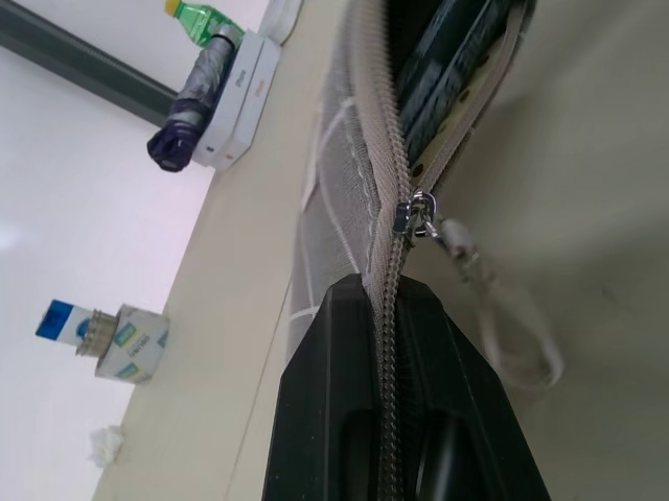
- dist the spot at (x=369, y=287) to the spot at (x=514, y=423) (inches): 1.3
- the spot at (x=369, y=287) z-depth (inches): 3.1
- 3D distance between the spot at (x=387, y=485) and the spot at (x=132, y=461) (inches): 20.6
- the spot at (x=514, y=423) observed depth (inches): 2.4
